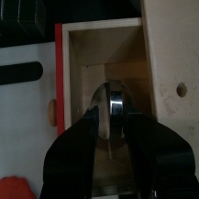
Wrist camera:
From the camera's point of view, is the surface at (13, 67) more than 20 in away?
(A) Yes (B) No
B
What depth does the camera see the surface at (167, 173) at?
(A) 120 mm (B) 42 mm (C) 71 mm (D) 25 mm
C
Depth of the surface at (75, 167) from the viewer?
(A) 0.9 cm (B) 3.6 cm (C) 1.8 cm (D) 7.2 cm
D
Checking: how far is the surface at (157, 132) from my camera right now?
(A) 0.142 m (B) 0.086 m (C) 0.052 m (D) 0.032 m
B
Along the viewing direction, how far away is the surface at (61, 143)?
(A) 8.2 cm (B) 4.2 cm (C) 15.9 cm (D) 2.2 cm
A
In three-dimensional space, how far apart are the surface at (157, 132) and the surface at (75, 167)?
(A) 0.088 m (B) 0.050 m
B
